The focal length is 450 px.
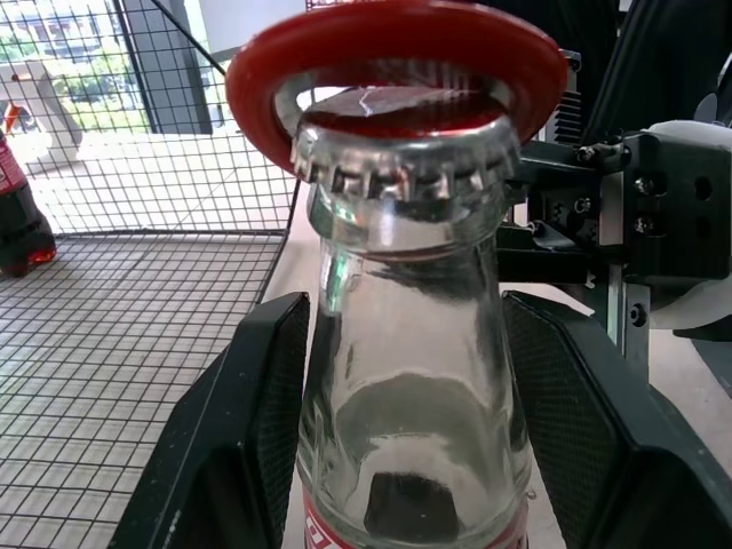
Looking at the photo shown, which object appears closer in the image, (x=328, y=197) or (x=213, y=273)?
(x=328, y=197)

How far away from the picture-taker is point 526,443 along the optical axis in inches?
3.60

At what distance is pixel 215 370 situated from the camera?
0.232ft

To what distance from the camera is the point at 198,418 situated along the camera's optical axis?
0.06 m

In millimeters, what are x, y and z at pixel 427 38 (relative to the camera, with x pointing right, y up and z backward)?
(7, 30, -55)

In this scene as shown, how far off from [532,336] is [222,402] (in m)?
0.06

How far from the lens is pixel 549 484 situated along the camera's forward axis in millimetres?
81

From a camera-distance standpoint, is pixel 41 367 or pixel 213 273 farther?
pixel 213 273

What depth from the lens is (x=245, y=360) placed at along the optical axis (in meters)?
0.07

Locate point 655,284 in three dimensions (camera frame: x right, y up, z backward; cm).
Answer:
(8.3, -0.2, -12.9)

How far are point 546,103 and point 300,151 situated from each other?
37 mm

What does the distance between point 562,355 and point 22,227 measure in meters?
0.39

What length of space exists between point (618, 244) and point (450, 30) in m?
0.09

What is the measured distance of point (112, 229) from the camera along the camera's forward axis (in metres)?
0.40

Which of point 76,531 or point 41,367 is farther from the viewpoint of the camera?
point 41,367

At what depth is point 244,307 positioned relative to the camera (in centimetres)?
30.5

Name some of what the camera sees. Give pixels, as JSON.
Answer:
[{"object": "crown cap", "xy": [404, 153]}, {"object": "glass bottle", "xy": [415, 378]}]

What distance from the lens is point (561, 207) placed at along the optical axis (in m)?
0.14
